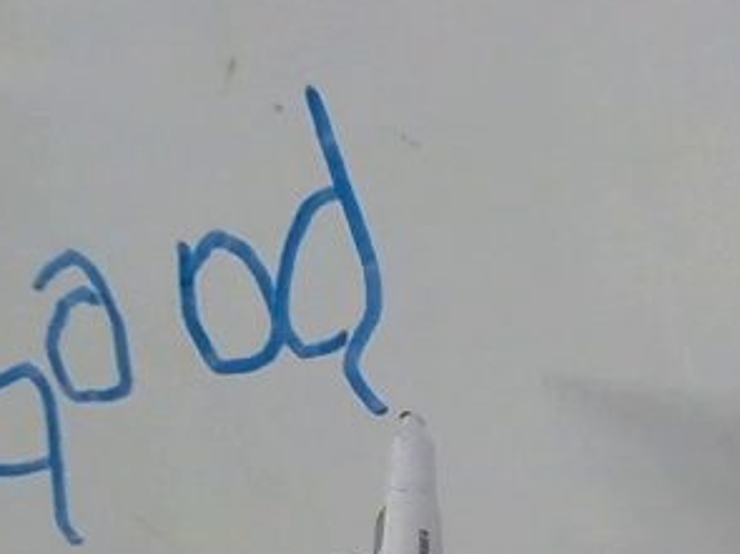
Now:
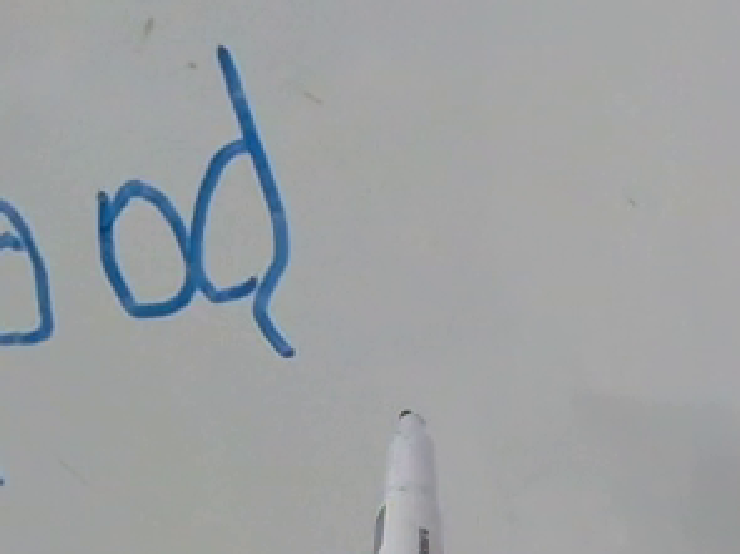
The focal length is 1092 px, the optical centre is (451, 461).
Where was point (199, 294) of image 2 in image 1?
[286, 349]
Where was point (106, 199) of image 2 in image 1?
[187, 250]
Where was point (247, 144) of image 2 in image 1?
[337, 190]
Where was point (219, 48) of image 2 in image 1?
[307, 89]
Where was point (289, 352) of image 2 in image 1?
[382, 409]
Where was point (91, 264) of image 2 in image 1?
[172, 319]
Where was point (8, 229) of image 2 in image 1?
[84, 283]
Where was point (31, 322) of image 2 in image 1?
[109, 378]
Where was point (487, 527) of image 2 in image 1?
out of view
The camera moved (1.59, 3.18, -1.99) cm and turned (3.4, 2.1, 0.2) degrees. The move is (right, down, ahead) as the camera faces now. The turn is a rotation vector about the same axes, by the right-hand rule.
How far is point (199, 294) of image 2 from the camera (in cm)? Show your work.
Match in image 1: (286, 349)
Lens distortion: small
Without the rotation = (286, 349) rotated by (-3.4, -2.1, -0.2) degrees = (245, 414)
Disparity in y = 414 - 294 = 120 px
Pixels from centre = 414 - 461 = -47 px
Depth = (focal length × move down - pixels from centre × move ahead) / disparity = (1092 × 3.18 - (-47) × (-1.99)) / 120 = (3472.56 - 93.53) / 120 = 3379.03 / 120 = 28.2 cm
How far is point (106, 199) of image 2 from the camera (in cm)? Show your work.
Match in image 1: (187, 250)
Lens distortion: small
Without the rotation = (187, 250) rotated by (-3.4, -2.1, -0.2) degrees = (146, 316)
Disparity in y = 316 - 199 = 117 px
Pixels from centre = 316 - 461 = -145 px
Depth = (focal length × move down - pixels from centre × move ahead) / disparity = (1092 × 3.18 - (-145) × (-1.99)) / 117 = (3472.56 - 288.55) / 117 = 3184.01 / 117 = 27.2 cm
